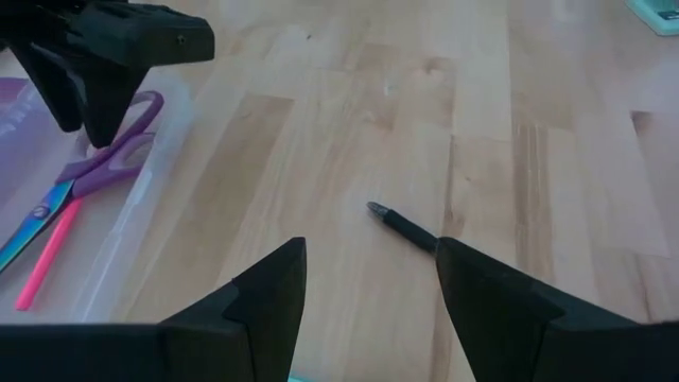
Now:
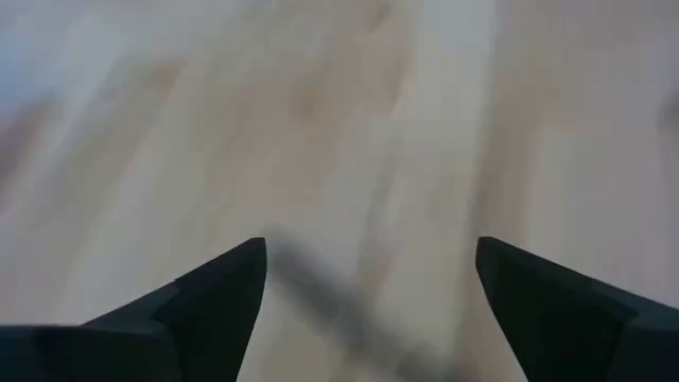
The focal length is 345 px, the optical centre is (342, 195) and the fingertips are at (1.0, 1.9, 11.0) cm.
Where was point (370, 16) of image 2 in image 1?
[427, 65]
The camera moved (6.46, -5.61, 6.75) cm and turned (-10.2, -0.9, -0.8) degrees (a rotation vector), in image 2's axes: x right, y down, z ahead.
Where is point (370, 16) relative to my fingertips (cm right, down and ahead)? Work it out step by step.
Match in image 1: (427, 65)
Lens distortion: small
Without the rotation = (427, 65) rotated by (10.2, 0.9, 0.8) degrees = (443, -10)
Disparity in x = 443 - 370 = 73 px
Pixels from centre = 443 - 342 = 101 px
Depth = (focal length * move right - pixels from centre * move ahead) / disparity = (345 * 6.46 - 101 * 6.75) / 73 = (2228.7 - 681.75) / 73 = 1546.95 / 73 = 21.2 cm
Right of the camera = (x - centre x) * depth / focal length = (370 - 342) * 21.2 / 345 = 1.7 cm
Down from the camera = (y - centre y) * depth / focal length = (16 - 195) * 21.2 / 345 = -11.0 cm
From the fingertips = (right, down, depth) - fingertips = (1.7, -11.0, 21.2) - (1.0, 1.9, 11.0) = (0.7, -12.9, 10.2) cm
Between the fingers? no
